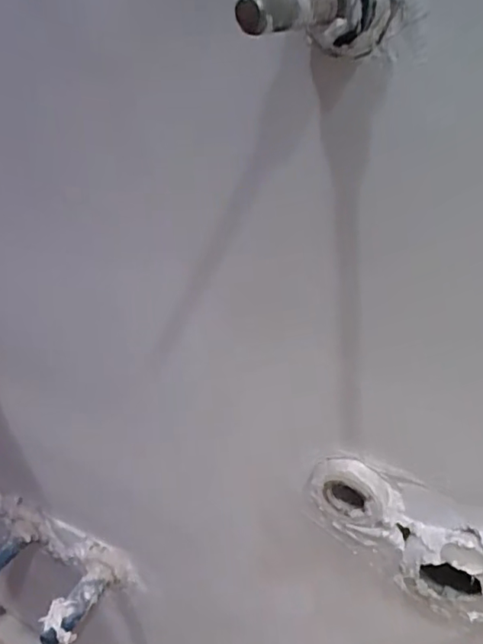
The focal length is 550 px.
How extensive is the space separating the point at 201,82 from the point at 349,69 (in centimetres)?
4.7

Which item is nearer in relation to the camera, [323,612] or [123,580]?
[323,612]

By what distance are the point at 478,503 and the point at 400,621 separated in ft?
0.411

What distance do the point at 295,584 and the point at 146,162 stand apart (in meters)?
0.278

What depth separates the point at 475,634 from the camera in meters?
0.292

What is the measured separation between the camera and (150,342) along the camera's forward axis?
0.315 m

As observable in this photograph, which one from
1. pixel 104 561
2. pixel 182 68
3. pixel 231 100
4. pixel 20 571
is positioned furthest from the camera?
pixel 20 571

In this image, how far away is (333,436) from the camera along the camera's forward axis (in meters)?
0.278

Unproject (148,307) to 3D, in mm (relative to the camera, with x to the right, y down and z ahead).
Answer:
(-51, -7, 309)

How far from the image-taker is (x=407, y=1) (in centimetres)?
16.4

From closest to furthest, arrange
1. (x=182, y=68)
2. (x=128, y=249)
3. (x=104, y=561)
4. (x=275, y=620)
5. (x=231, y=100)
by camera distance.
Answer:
(x=182, y=68), (x=231, y=100), (x=128, y=249), (x=275, y=620), (x=104, y=561)

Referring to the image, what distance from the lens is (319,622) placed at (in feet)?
1.207

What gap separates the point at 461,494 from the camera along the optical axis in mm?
249

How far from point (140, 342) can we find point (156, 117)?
14.6 centimetres

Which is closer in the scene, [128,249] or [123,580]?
[128,249]

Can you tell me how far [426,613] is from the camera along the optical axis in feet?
0.969

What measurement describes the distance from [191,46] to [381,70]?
66 millimetres

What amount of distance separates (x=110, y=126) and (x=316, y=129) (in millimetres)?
83

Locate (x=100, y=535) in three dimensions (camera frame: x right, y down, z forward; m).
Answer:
(-0.122, 0.186, 0.467)

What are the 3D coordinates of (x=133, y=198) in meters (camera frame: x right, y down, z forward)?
(-0.055, -0.062, 0.288)

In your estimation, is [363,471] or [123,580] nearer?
[363,471]

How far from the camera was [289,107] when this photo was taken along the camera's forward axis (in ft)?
0.729

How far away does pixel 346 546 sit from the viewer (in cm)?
29.9
